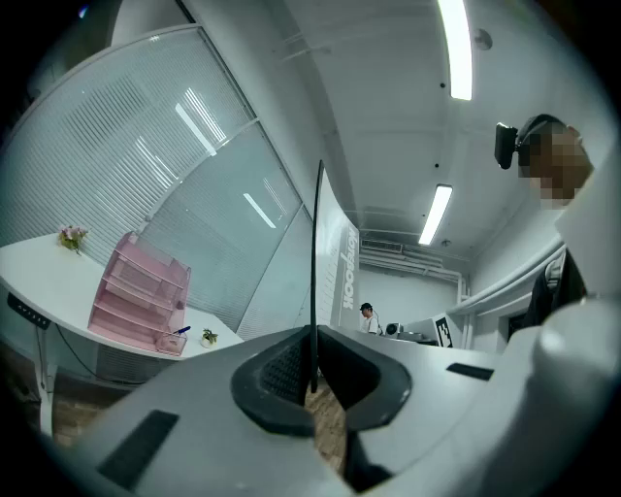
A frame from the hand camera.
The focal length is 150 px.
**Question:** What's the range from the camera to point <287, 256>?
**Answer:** 5.8 ft

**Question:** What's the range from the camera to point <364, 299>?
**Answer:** 9.8 ft

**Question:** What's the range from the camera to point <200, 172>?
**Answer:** 2.6 ft

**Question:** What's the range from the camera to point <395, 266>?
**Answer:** 9.3 ft

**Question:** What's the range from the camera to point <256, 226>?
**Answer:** 4.3 ft

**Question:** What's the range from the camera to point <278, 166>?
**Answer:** 4.6 ft

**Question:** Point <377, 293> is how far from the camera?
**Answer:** 9.7 ft

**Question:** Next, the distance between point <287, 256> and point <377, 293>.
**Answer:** 7.5 ft

